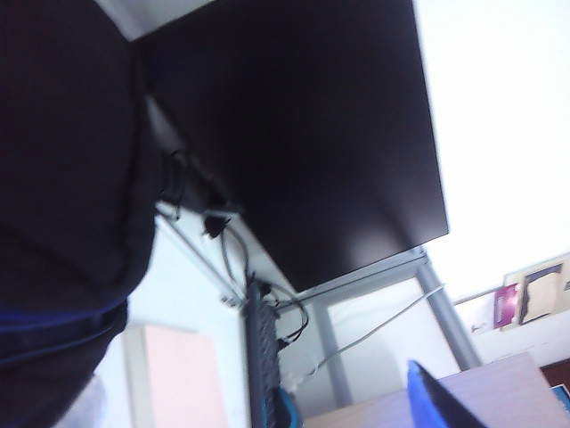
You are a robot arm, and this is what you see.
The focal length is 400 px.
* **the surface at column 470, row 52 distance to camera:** 623 mm
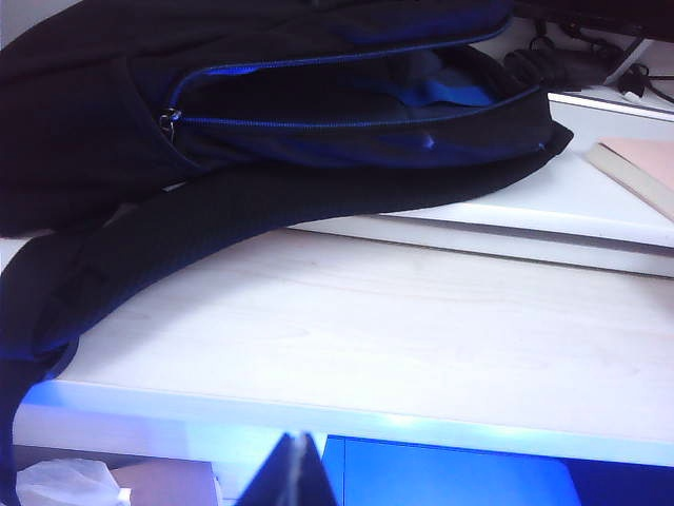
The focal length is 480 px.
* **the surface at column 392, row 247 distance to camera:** 391 mm
